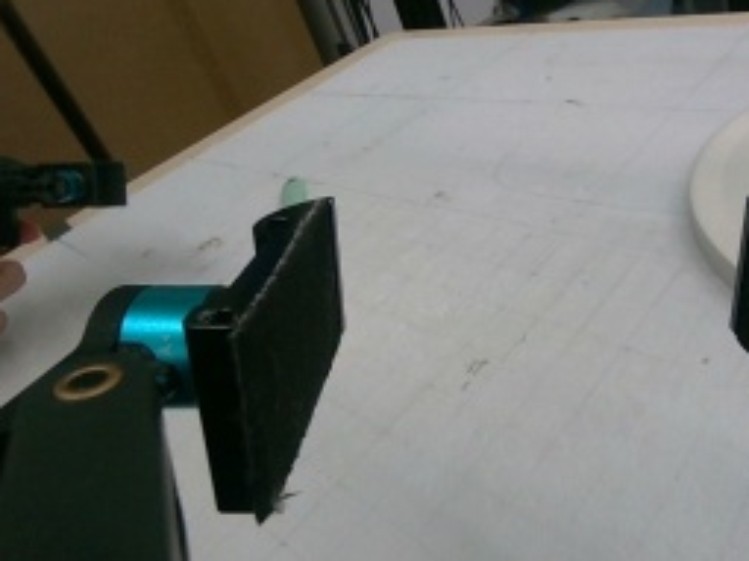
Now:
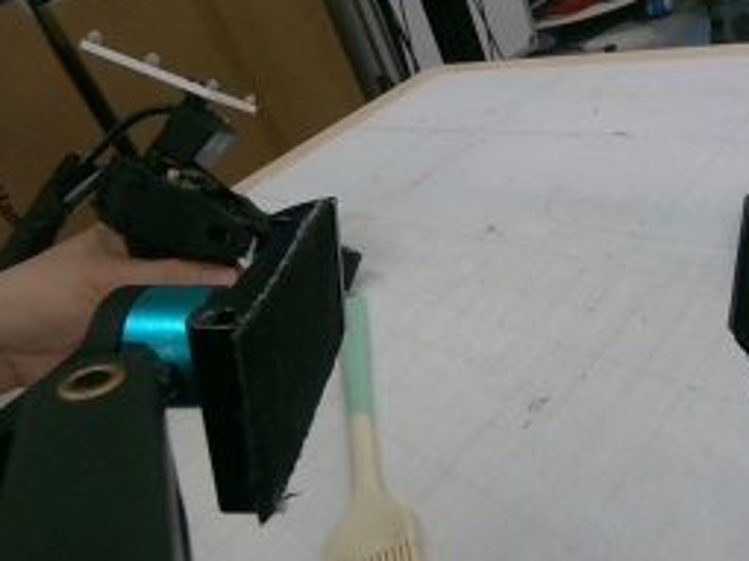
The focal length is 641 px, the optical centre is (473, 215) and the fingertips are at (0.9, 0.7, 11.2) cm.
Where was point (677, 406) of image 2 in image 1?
[612, 367]
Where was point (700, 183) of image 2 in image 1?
[647, 150]
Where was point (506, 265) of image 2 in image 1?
[453, 230]
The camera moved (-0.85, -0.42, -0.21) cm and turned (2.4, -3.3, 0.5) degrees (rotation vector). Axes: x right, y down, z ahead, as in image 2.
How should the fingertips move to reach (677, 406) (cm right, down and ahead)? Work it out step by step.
Same point in image 1: (612, 367)
Lens distortion: small
With the camera's turn undone = (612, 367) rotated by (-2.4, 3.3, -0.5) degrees = (654, 397)
Parallax in x = 654 - 677 = -23 px
Pixels from centre = 654 - 473 = 181 px
Depth = (focal length * move right - pixels from centre * move ahead) / parallax = (641 * (-0.85) - 181 * (-0.21)) / (-23) = (-544.85 - (-38.01)) / (-23) = -506.84 / (-23) = 22.0 cm
Right of the camera = (x - centre x) * depth / focal length = (677 - 473) * 22.0 / 641 = 7.0 cm
Down from the camera = (y - centre y) * depth / focal length = (406 - 215) * 22.0 / 641 = 6.6 cm
Offset = (right, down, depth) - fingertips = (7.0, 6.6, 22.0) - (0.9, 0.7, 11.2) = (6.1, 5.9, 10.8) cm
Between the fingers? no
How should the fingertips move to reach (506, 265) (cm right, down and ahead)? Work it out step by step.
Same point in image 1: (453, 230)
Lens distortion: small
With the camera's turn undone = (453, 230) rotated by (-2.4, 3.3, -0.5) degrees = (490, 257)
Parallax in x = 490 - 506 = -16 px
Pixels from centre = 490 - 473 = 17 px
Depth = (focal length * move right - pixels from centre * move ahead) / parallax = (641 * (-0.85) - 17 * (-0.21)) / (-16) = (-544.85 - (-3.57)) / (-16) = -541.28 / (-16) = 33.8 cm
Right of the camera = (x - centre x) * depth / focal length = (506 - 473) * 33.8 / 641 = 1.7 cm
Down from the camera = (y - centre y) * depth / focal length = (265 - 215) * 33.8 / 641 = 2.6 cm
Offset = (right, down, depth) - fingertips = (1.7, 2.6, 33.8) - (0.9, 0.7, 11.2) = (0.8, 1.9, 22.6) cm
Between the fingers? no
